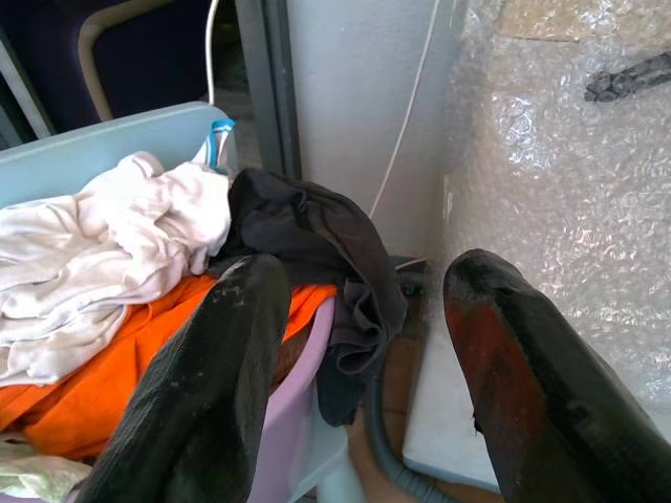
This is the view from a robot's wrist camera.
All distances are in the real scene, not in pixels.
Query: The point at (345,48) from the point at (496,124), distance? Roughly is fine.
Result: 61 cm
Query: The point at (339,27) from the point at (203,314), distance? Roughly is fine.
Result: 86 cm
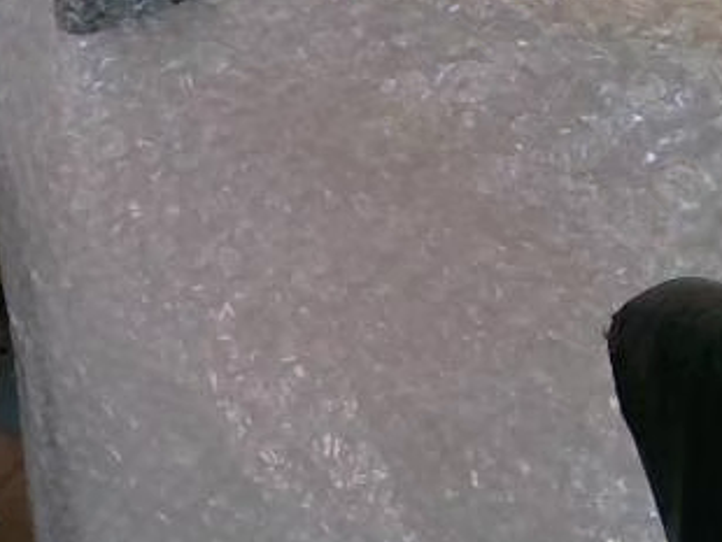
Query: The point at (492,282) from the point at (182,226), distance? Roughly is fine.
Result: 9 cm
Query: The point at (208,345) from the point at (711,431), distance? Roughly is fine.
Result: 23 cm
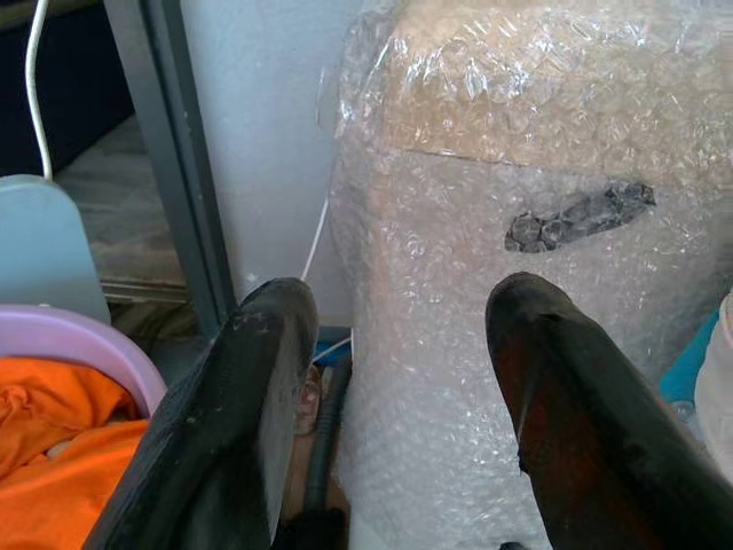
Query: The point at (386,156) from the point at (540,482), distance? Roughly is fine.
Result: 15 cm
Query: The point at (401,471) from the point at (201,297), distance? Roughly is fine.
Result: 74 cm
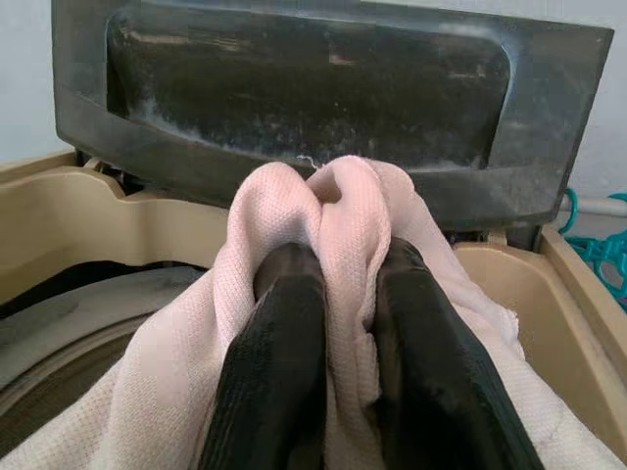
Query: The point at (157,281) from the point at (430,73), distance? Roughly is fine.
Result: 31 cm
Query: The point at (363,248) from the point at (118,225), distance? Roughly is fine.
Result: 38 cm
